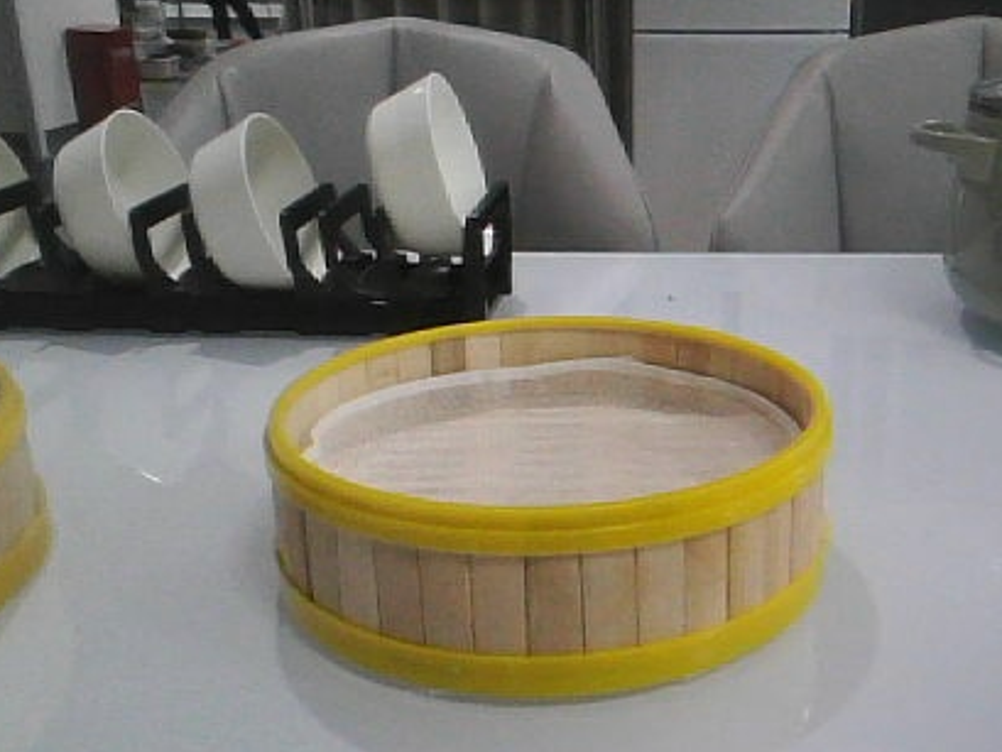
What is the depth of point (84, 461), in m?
0.596
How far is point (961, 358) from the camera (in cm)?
73.2
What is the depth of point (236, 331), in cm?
76.3
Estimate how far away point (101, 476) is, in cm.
57.9
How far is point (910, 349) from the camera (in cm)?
75.9
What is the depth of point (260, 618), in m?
0.458
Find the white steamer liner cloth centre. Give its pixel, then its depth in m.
(508, 434), 0.543 m
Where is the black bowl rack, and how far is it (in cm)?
(3, 255), 85.2 cm
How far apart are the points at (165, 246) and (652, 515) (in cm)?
60.3
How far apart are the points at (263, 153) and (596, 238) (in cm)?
29.0
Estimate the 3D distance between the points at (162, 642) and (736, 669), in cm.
21.0
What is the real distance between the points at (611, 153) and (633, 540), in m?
0.712
